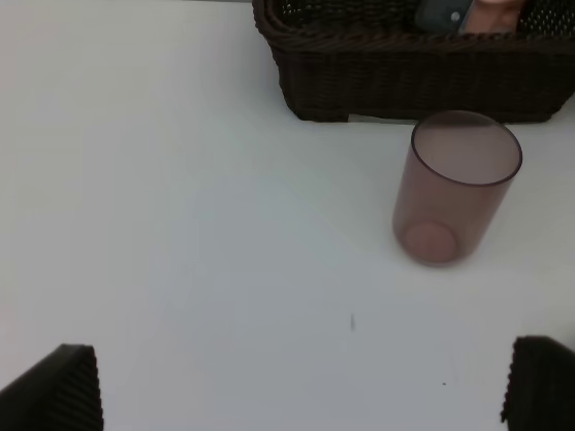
> How far back from the lens is the spot at pixel (25, 379) in cm?
10.3 cm
> Is the camera more than 80 cm away from the spot at pixel (83, 192)?
no
> Which is nearer to the camera, would you say: the spot at pixel (104, 192) or the spot at pixel (338, 374)?
the spot at pixel (338, 374)
> For the spot at pixel (66, 212) and the spot at pixel (92, 90), whose distance to the camera is larger?
the spot at pixel (92, 90)
> How much distance separates the camera from the spot at pixel (558, 80) in cm?
49.6 cm
